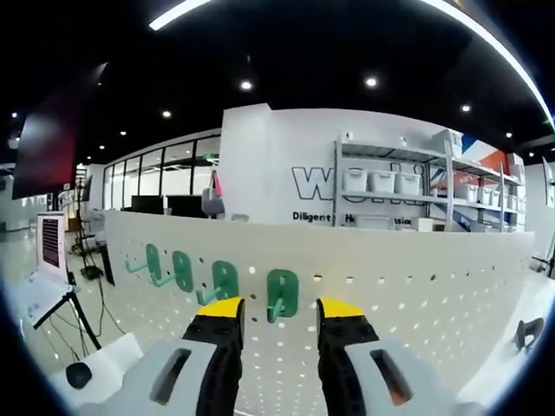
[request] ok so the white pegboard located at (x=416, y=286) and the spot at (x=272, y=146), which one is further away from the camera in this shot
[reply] spot at (x=272, y=146)
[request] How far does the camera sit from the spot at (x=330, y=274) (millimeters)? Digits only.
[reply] 128
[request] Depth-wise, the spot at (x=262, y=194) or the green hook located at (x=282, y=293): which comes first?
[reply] green hook located at (x=282, y=293)
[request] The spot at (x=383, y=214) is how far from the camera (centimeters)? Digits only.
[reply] 228
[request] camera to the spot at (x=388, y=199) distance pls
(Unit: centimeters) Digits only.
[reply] 226
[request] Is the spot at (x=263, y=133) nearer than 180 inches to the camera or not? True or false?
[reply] true
